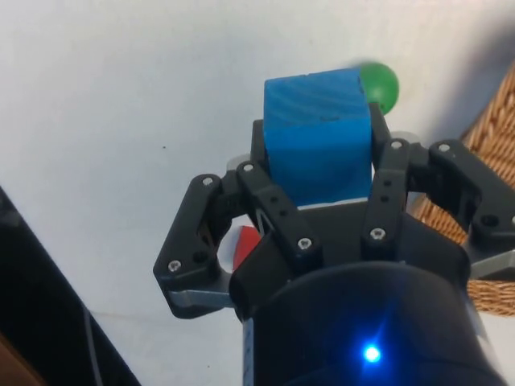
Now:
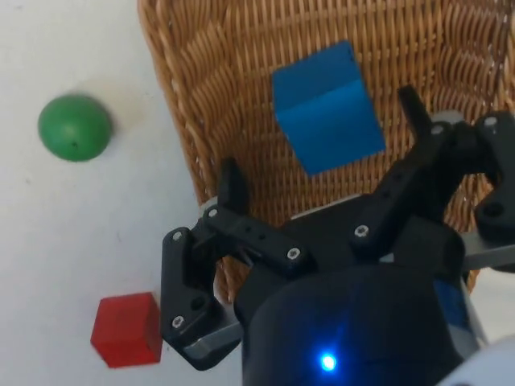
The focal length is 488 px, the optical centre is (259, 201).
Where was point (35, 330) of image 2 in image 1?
[161, 232]
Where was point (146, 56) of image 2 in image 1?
[448, 59]
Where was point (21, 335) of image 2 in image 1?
[145, 233]
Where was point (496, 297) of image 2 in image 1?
out of view
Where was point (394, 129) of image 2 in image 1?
out of view
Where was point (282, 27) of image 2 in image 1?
out of view
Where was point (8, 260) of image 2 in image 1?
[198, 167]
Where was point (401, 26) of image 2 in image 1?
out of view
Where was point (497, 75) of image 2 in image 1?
out of view
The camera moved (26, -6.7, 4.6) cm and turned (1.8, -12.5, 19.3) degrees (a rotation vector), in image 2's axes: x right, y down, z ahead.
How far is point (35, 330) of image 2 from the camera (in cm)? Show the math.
Same point in image 1: (161, 232)
Lens distortion: small
Without the rotation = (161, 232) rotated by (-1.8, 12.5, -19.3) degrees = (285, 259)
Shift in x = 285 - 35 = 250 px
Pixels from centre = 285 - 259 = 26 px
Depth = (focal length * move right - pixels from centre * move ahead) / shift = (488 * 26 - 26 * 4.6) / 250 = (12688 - 119.6) / 250 = 12568.4 / 250 = 50.3 cm
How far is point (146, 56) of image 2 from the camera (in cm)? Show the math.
Same point in image 1: (448, 59)
Lens distortion: small
Without the rotation = (448, 59) rotated by (-1.8, 12.5, -19.3) degrees = (515, -17)
Shift in x = 515 - 146 = 369 px
Pixels from centre = 515 - 259 = 256 px
Depth = (focal length * move right - pixels from centre * move ahead) / shift = (488 * 26 - 256 * 4.6) / 369 = (12688 - 1177.6) / 369 = 11510.4 / 369 = 31.2 cm
